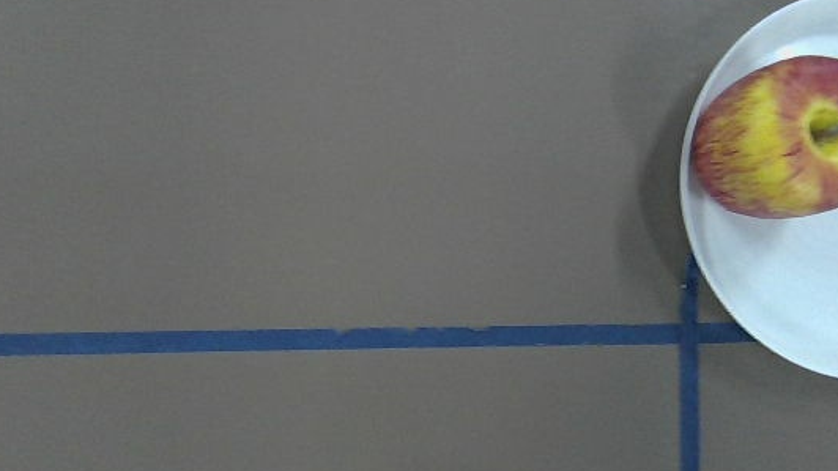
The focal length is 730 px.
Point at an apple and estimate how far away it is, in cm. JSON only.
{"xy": [791, 142], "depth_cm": 29.8}
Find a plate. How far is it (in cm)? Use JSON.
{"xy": [834, 289], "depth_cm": 35.5}
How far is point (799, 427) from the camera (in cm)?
35.4
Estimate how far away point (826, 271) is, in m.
0.355
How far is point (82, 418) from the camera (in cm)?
32.9
